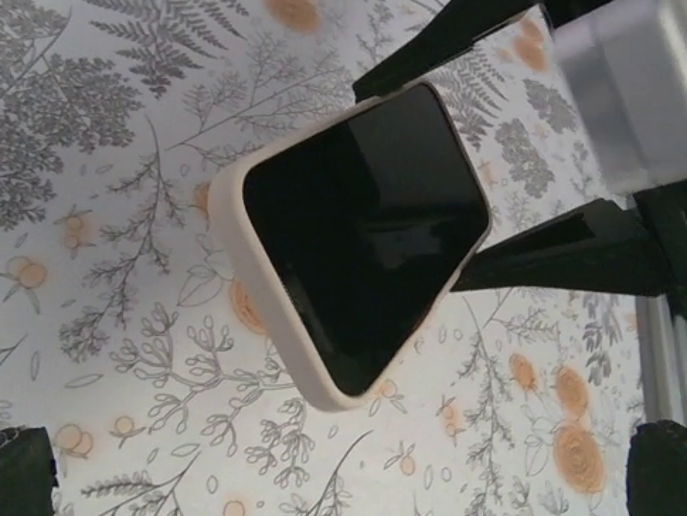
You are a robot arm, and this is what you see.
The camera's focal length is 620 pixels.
<question>The beige phone case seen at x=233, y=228: nearer than 1 in to the end effector's fingertips?
A. No
B. Yes</question>
<answer>A</answer>
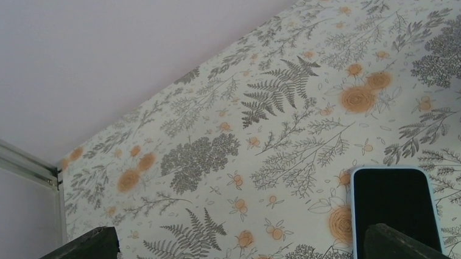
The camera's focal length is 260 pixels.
<question>The phone: nearer than 7 in to the end effector's fingertips?
A. No
B. Yes</question>
<answer>A</answer>
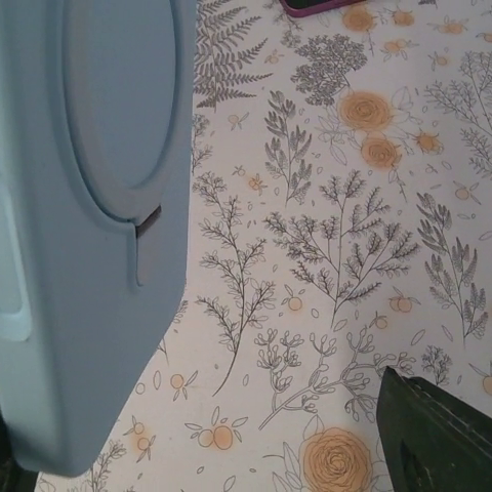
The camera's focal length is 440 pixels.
<question>The light blue case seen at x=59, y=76: nearer than 7 in to the end effector's fingertips?
A. Yes
B. No</question>
<answer>A</answer>
